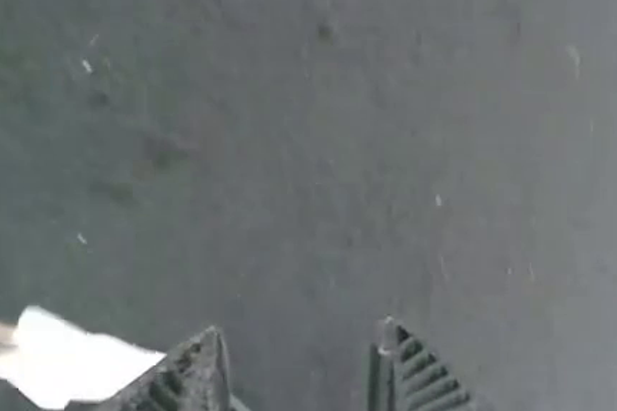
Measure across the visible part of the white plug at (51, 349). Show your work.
Actual size ~ 1.8 cm
Edge pixels: (32, 402), (62, 320)
Size in pixels = sqrt((62 - 32)**2 + (402 - 320)**2) = 87 px
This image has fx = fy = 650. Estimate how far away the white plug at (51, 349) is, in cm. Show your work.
Distance = focal length * actual size / size in pixels = 650 * 1.8 / 87 = 13.4 cm
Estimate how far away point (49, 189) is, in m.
0.140
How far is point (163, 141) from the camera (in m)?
0.155
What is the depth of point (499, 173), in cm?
23.3
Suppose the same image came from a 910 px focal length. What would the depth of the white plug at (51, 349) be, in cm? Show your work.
Distance = focal length * actual size / size in pixels = 910 * 1.8 / 87 = 18.8 cm
